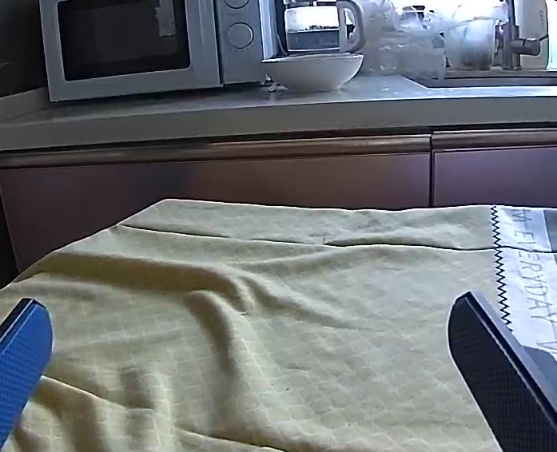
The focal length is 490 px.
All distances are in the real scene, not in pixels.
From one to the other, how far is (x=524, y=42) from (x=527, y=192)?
577 millimetres

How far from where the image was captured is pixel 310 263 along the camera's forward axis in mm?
385

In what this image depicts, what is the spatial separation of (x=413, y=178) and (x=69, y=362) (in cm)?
55.4

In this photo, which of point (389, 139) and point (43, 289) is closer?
point (43, 289)

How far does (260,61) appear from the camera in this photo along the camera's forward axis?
85.8 centimetres

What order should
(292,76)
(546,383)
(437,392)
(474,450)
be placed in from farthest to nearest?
(292,76) > (437,392) > (474,450) > (546,383)

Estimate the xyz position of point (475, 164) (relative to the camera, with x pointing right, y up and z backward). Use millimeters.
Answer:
(290, 85, -680)

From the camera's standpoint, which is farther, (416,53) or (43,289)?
(416,53)

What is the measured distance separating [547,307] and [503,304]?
3.2 centimetres

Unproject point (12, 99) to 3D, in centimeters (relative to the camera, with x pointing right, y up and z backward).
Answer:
(-50.7, 23.2, -81.6)

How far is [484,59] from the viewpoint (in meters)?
1.07

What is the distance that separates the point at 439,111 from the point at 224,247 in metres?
0.41

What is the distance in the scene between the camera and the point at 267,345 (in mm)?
292

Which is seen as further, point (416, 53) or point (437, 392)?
point (416, 53)

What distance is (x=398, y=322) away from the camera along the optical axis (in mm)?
305

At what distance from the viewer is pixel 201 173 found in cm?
71.9

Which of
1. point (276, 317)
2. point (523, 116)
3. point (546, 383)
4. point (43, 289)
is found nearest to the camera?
point (546, 383)

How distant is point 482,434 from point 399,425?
41 mm

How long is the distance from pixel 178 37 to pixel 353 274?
64.2cm

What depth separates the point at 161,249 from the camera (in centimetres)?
42.6

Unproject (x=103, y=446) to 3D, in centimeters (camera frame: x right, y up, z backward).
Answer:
(-8.0, -10.7, -20.6)

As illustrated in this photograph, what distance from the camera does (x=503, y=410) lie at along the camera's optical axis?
0.283 ft

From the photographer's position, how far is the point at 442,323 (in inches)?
11.78
